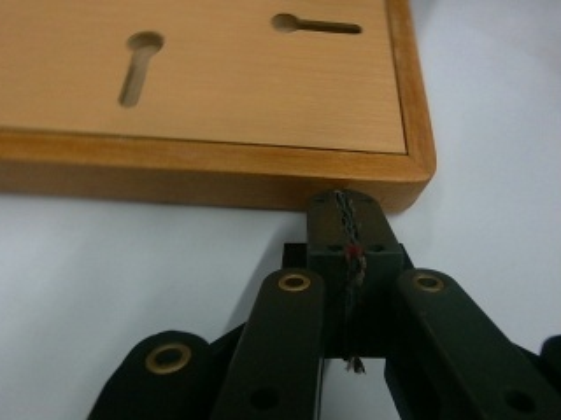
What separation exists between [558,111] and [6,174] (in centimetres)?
19.1

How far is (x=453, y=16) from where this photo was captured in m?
0.167

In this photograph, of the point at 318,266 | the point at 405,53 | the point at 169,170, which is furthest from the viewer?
the point at 405,53

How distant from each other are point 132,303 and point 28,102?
2.31 inches

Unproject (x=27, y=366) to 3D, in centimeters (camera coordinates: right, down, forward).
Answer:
(-6.2, 3.9, 9.7)

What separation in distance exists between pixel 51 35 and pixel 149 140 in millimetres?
48

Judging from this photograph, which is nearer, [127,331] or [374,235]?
[374,235]

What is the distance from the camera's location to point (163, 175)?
96mm

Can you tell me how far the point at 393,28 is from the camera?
0.399 feet

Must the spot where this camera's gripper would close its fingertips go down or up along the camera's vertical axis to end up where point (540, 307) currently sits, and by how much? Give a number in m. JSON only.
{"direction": "down", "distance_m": 0.021}

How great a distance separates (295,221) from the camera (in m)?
0.108

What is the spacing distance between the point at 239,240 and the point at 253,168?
0.028 m

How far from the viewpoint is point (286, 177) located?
0.310 feet

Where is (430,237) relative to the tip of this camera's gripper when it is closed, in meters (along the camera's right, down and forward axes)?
(0.030, 0.001, 0.003)

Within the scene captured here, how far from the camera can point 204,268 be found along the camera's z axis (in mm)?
109

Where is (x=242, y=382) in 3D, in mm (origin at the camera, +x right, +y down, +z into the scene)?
(-5, 21, 47)

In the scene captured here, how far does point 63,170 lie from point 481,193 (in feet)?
0.408

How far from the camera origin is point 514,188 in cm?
12.5

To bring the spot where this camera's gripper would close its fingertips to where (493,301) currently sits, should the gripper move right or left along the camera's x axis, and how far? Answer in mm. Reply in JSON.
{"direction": "right", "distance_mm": 46}

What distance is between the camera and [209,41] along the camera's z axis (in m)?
0.113

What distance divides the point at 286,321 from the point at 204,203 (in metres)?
0.066

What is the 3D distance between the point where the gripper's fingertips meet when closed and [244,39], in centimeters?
6.5

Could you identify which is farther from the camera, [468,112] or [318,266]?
[468,112]

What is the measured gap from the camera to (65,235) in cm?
11.3

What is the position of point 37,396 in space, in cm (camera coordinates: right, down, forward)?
(-5.8, 4.5, 9.4)

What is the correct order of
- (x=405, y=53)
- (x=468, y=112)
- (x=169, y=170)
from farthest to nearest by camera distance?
(x=468, y=112), (x=405, y=53), (x=169, y=170)

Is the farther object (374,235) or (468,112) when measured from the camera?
(468,112)
